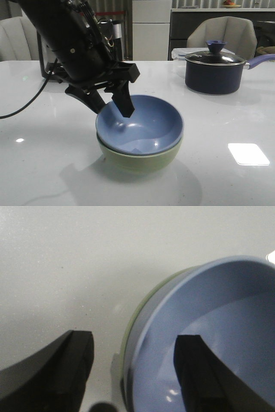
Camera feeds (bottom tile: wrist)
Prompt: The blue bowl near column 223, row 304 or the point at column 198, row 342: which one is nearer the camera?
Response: The point at column 198, row 342 is closest.

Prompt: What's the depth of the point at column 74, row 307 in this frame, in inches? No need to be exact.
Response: The camera is 7 inches from the point at column 74, row 307.

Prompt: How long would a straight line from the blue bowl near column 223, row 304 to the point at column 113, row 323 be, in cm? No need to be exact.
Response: The distance is about 10 centimetres.

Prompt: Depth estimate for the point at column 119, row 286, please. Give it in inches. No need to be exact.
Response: Estimated at 8 inches.

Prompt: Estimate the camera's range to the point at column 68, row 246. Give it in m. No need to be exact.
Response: The point at column 68, row 246 sits about 0.18 metres away.

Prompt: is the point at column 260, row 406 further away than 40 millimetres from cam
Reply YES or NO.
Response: YES

